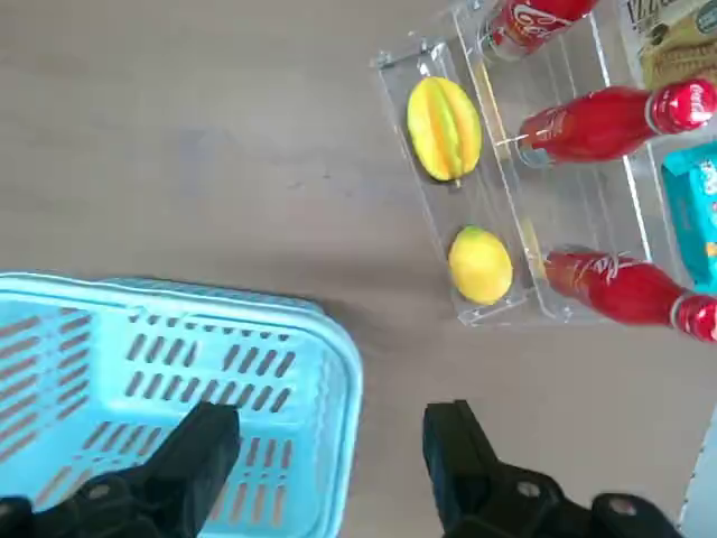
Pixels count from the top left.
- estimated 3D distance, pixel 155,139 to the ridged yellow fruit at pixel 443,127: 308 millimetres.
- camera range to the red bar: Red bar not found.
- pixel 653,266 z distance from camera: 322 millimetres.
- range pixel 664,428 to pixel 117,414: 698 millimetres.
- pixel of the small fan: Not in the image.
